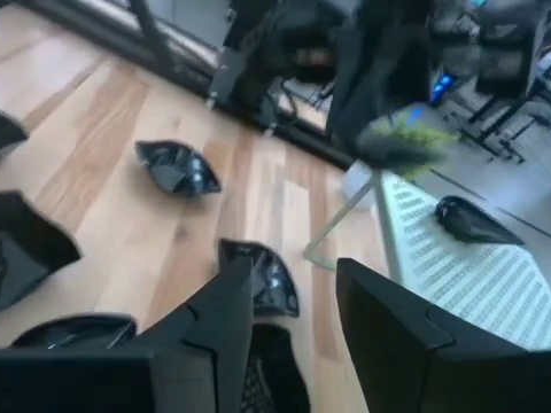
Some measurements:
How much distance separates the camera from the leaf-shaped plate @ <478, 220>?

38.7cm

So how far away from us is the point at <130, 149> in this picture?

44.7cm

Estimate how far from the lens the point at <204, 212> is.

44.2cm

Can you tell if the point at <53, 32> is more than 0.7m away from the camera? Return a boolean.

false

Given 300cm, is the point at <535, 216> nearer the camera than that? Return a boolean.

false

